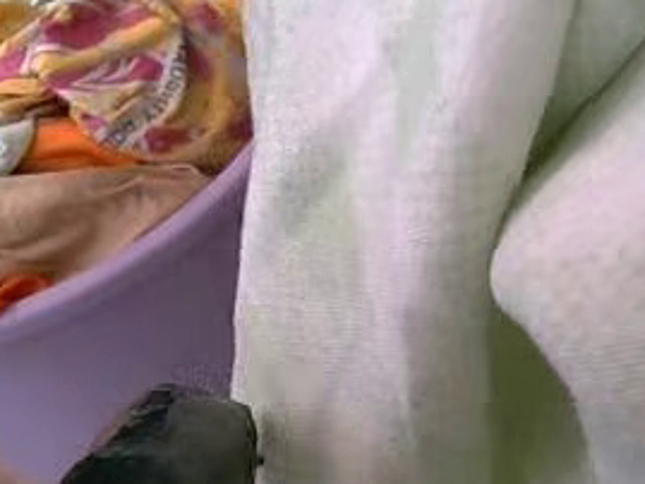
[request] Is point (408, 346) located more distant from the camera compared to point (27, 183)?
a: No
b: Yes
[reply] a
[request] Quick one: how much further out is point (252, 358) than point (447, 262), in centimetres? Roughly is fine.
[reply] 4 centimetres
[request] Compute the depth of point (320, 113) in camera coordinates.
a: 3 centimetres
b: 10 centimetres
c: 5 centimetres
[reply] b
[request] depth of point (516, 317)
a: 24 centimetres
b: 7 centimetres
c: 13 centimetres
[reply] b
